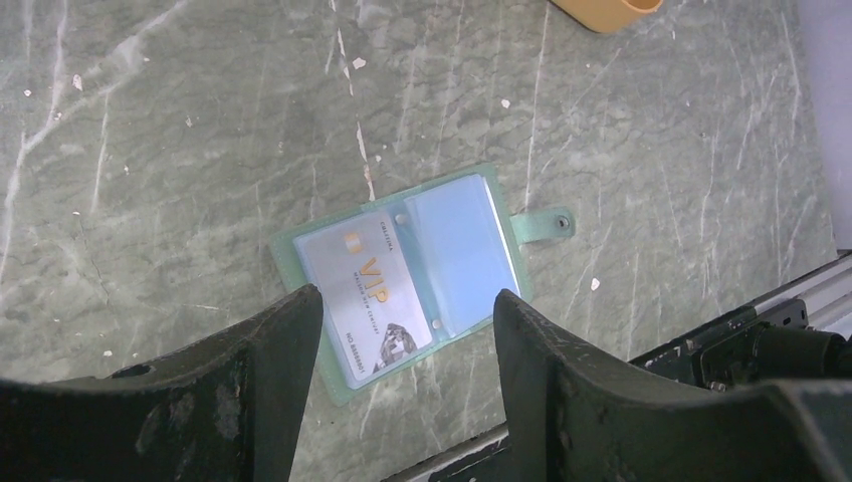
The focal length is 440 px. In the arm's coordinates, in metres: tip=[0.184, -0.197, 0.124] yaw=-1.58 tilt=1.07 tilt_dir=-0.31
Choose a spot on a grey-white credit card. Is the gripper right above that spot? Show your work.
Grey-white credit card: pixel (353, 260)
Going straight down, the gripper lands at: (319, 291)
Error right in the picture ≈ 0.016 m
Error up in the picture ≈ 0.017 m
Picture right, in the arm's axes = (cos(yaw), sin(yaw)) = (cos(-1.58), sin(-1.58)) = (-0.009, -1.000)
Picture up, in the arm's axes = (-sin(yaw), cos(yaw)) = (1.000, -0.009)
Move = error right × picture right + error up × picture up = 0.016 × (-0.009, -1.000) + 0.017 × (1.000, -0.009) = (0.017, -0.016) m
Target = tip + move = (0.184, -0.197) + (0.017, -0.016) = (0.201, -0.213) m
Length of the move = √(0.017² + (-0.016)²) = 0.023 m
Lined up (within 0.02 m)? 0.023 ≥ 0.02, so no
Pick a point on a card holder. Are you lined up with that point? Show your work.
Card holder: pixel (409, 260)
Going straight down, the gripper lands at: (319, 291)
Error right in the picture ≈ 0.052 m
Error up in the picture ≈ 0.018 m
Picture right, in the arm's axes = (cos(yaw), sin(yaw)) = (cos(-1.58), sin(-1.58)) = (-0.009, -1.000)
Picture up, in the arm's axes = (-sin(yaw), cos(yaw)) = (1.000, -0.009)
Move = error right × picture right + error up × picture up = 0.052 × (-0.009, -1.000) + 0.018 × (1.000, -0.009) = (0.018, -0.052) m
Target = tip + move = (0.184, -0.197) + (0.018, -0.052) = (0.202, -0.249) m
Length of the move = √(0.018² + (-0.052)²) = 0.055 m
Lined up (within 0.02 m)? 0.055 ≥ 0.02, so no
